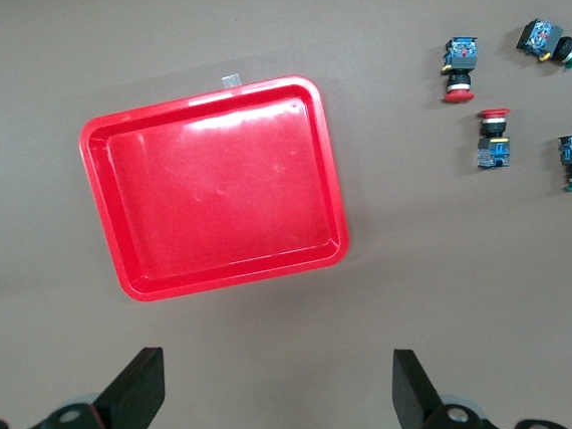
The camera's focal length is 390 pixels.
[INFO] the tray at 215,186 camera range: 0.554 m
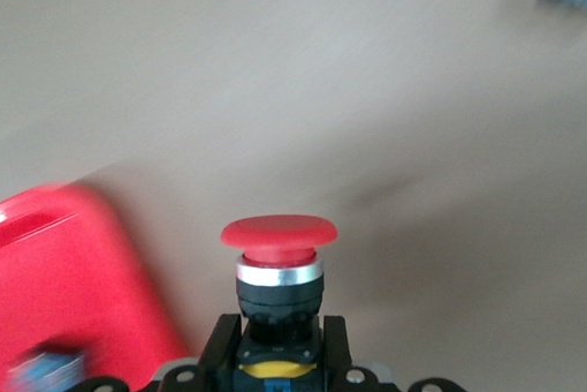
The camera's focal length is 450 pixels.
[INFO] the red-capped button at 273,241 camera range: 0.130 m
